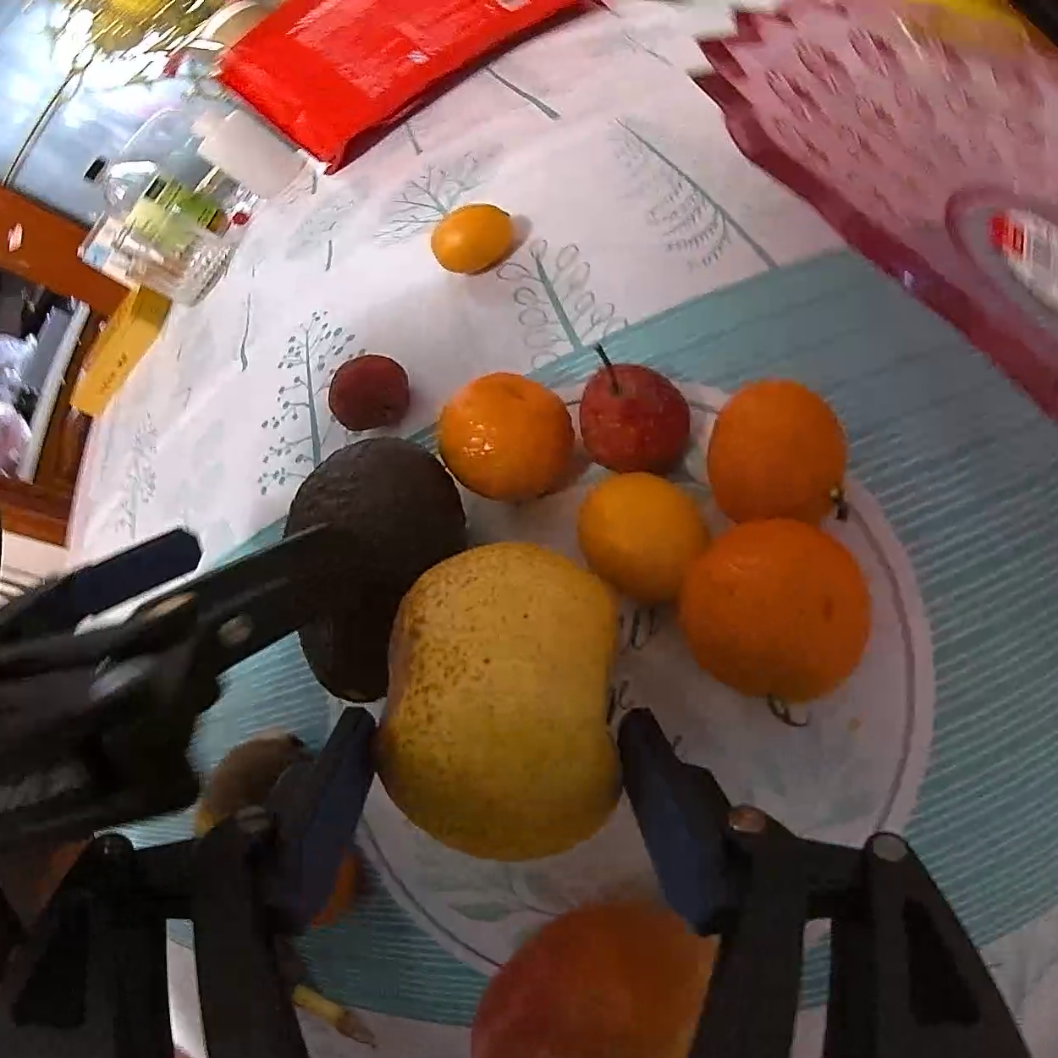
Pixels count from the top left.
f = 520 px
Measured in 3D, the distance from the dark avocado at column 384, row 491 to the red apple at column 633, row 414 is 70 millimeters.
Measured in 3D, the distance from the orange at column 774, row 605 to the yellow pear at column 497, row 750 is 62 millimeters.
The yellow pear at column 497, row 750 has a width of 47 millimeters.
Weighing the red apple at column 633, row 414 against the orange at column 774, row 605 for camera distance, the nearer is the orange.
